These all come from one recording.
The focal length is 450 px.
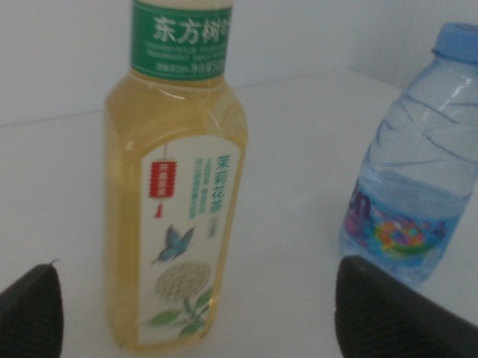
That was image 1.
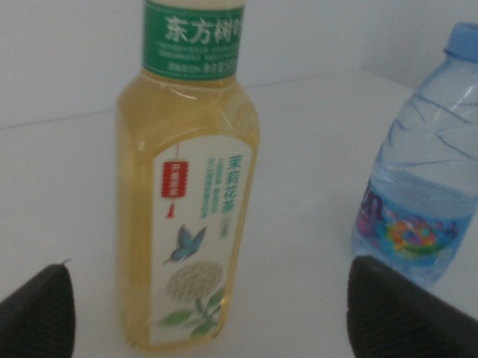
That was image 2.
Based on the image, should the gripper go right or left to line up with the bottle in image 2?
right
